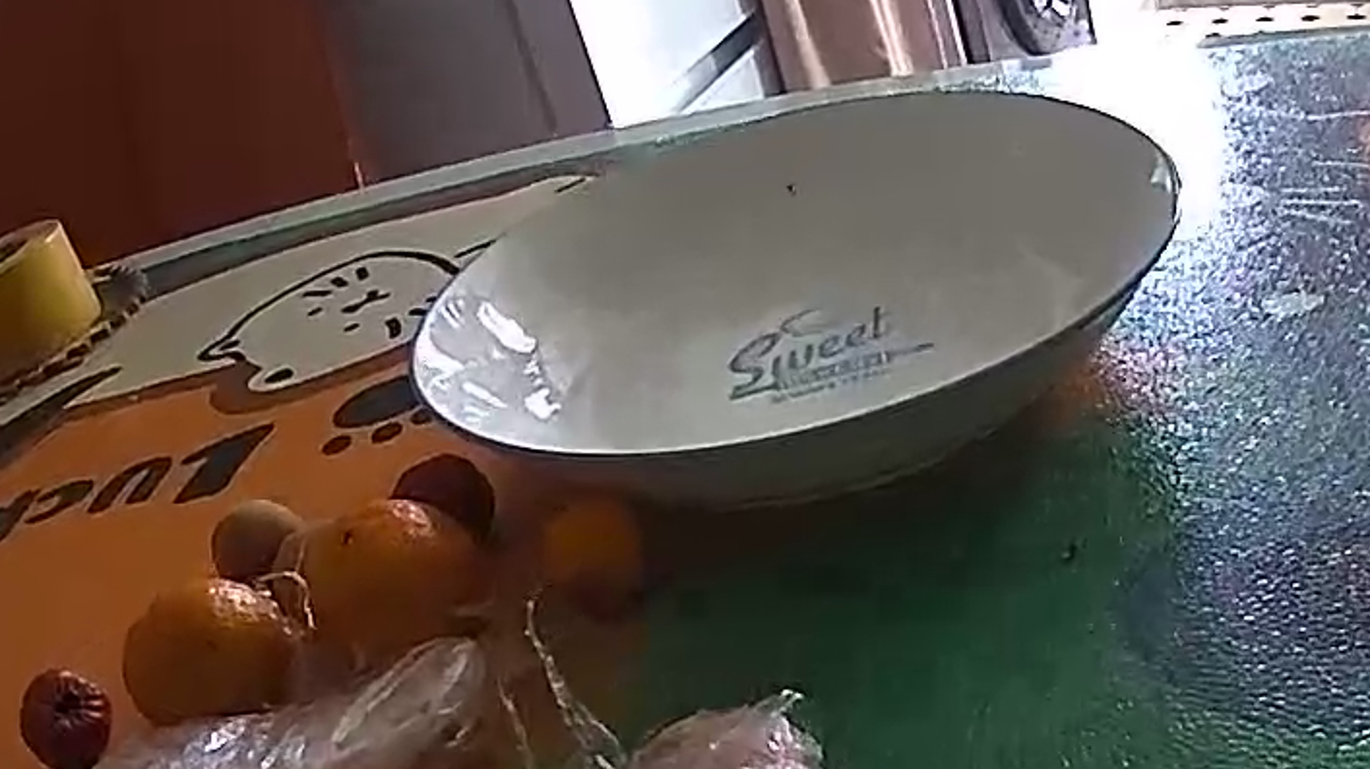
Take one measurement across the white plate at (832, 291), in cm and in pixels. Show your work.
Real size: about 19.0 cm
Opposite edges: (424, 400), (1174, 204)
Size in pixels = sqrt((1174 - 424)^2 + (400 - 204)^2) = 775 px
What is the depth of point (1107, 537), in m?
0.29
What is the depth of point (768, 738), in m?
0.24
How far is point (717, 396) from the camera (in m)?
0.38
